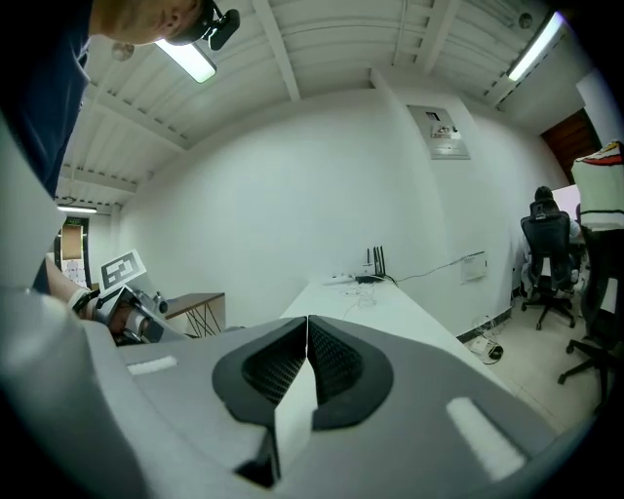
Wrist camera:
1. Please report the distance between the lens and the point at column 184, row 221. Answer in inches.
59.2 in
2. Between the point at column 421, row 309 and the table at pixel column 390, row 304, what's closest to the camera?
the point at column 421, row 309
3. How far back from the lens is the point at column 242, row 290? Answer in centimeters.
135.0 cm
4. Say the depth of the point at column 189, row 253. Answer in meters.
1.481 m
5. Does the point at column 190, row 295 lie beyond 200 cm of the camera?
no
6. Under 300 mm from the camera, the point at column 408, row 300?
no
